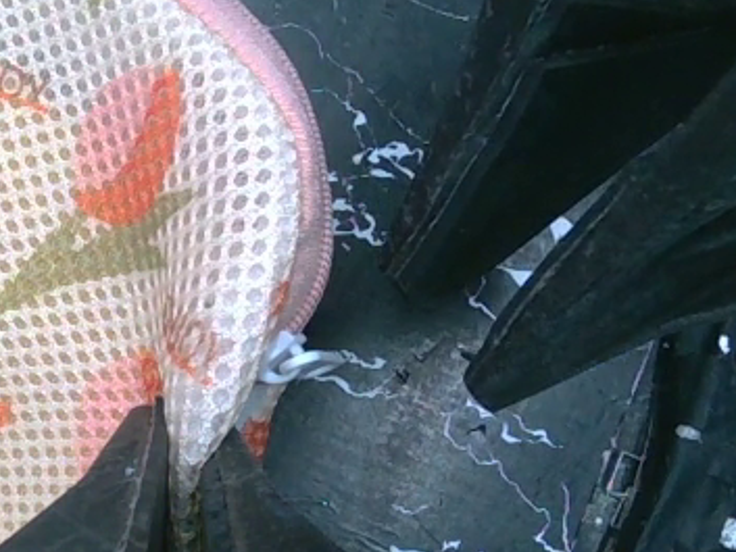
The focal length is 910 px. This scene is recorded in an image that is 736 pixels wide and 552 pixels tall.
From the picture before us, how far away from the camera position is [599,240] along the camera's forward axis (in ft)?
0.376

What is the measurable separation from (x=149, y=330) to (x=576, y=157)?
7.1 centimetres

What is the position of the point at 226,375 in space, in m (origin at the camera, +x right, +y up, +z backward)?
(-0.020, -0.014, -0.123)

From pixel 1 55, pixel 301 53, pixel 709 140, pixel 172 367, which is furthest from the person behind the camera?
pixel 301 53

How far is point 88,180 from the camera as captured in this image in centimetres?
14.5

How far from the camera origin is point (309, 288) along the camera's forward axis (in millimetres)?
135

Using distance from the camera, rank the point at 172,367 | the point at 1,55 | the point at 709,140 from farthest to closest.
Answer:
1. the point at 1,55
2. the point at 172,367
3. the point at 709,140

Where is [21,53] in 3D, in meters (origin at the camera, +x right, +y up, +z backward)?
(-0.058, 0.038, -0.146)

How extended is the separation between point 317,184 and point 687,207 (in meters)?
0.051

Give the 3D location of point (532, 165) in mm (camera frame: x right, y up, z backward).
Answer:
(23, 16, -140)

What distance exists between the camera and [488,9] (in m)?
0.123

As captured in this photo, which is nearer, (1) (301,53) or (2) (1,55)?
(2) (1,55)

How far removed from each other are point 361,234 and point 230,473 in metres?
0.144

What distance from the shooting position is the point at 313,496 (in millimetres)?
238

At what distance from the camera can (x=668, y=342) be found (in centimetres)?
26.3

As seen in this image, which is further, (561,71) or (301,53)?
(301,53)

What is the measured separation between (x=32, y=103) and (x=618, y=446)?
18.0 cm

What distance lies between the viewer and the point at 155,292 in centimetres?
13.9

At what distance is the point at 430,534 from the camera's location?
243 mm

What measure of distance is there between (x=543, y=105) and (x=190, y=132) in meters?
0.050

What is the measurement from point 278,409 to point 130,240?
0.106 meters

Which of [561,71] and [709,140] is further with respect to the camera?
[561,71]

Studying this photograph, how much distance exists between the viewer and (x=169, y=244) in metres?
0.134
